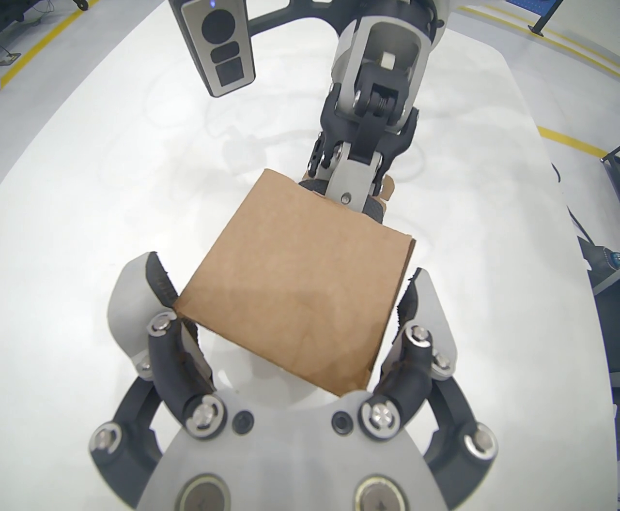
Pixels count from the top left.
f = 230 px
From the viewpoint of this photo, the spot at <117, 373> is 14.2 cm away.
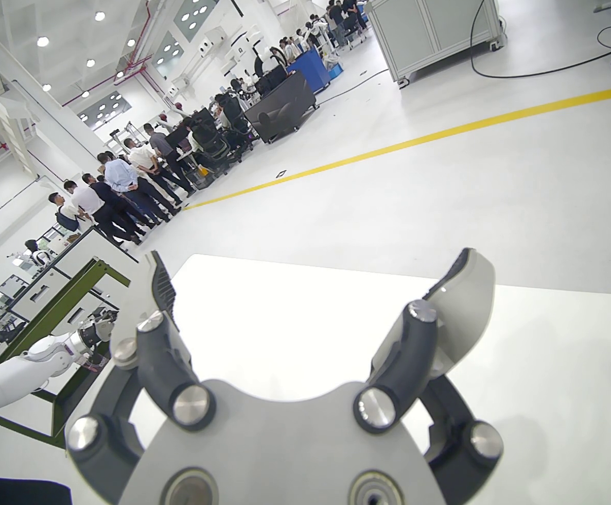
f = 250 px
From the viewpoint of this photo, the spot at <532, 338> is 22.5 cm away.
